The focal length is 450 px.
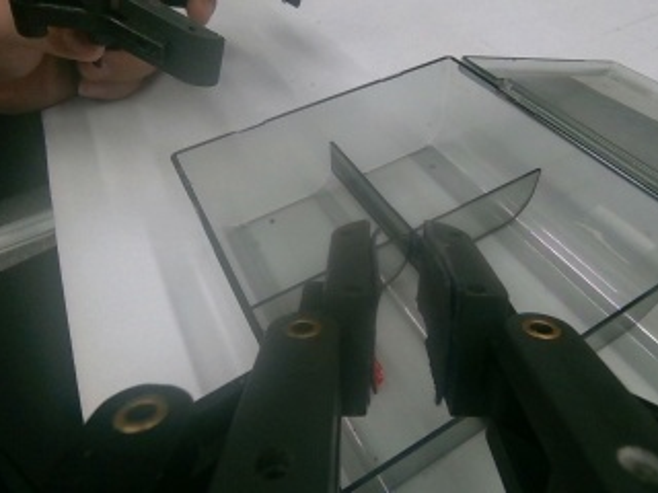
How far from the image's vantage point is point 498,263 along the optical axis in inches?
6.61

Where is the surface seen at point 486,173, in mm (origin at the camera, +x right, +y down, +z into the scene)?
(73, -34, 201)

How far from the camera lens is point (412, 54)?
27.6cm

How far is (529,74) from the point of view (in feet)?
0.820

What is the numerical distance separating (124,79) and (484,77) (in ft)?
0.648

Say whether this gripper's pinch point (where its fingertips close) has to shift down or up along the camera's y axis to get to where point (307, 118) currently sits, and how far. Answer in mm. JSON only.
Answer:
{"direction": "up", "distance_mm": 56}

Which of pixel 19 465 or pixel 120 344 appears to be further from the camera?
pixel 19 465

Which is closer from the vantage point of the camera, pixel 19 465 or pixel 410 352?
pixel 410 352

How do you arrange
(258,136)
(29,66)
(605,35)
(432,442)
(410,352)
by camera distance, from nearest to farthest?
(432,442)
(410,352)
(258,136)
(29,66)
(605,35)

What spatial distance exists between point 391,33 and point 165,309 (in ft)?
0.759

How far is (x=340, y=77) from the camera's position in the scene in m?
0.266

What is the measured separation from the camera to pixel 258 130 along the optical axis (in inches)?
6.64

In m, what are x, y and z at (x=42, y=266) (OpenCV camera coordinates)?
(-0.198, 0.014, 0.324)

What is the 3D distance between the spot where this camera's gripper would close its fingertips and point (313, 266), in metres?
0.069

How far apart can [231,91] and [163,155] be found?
0.062m

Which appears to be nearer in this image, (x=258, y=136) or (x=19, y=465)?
(x=258, y=136)

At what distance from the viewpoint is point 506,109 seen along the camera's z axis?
0.166 metres

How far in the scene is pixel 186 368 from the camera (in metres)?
0.156

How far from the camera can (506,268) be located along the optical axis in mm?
166

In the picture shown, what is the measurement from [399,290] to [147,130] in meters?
0.172

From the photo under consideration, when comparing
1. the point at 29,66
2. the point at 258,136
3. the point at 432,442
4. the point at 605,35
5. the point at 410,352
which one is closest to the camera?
the point at 432,442

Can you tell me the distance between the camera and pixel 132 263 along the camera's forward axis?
0.189 m

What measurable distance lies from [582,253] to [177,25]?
6.94 inches

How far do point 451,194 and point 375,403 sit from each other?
0.100 m

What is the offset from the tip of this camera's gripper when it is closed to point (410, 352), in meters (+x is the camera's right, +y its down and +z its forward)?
(0.010, 0.029, 0.038)

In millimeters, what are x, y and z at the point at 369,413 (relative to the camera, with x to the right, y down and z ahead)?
(13, 52, 138)

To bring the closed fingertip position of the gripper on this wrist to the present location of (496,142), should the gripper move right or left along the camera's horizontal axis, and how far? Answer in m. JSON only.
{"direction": "right", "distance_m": 0.066}
